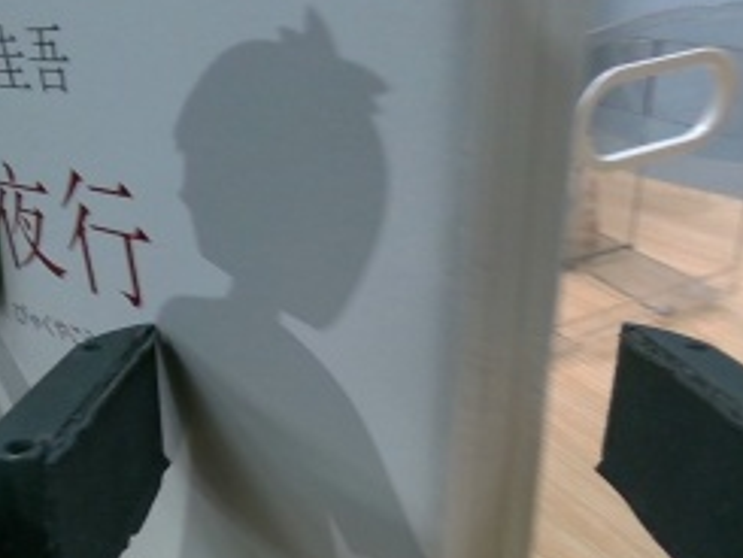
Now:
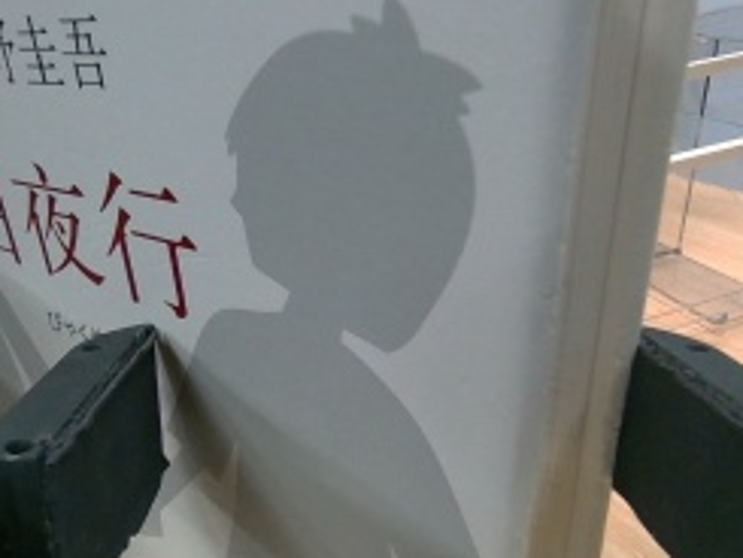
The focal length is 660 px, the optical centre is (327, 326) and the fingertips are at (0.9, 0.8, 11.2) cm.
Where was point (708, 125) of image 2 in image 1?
[654, 124]
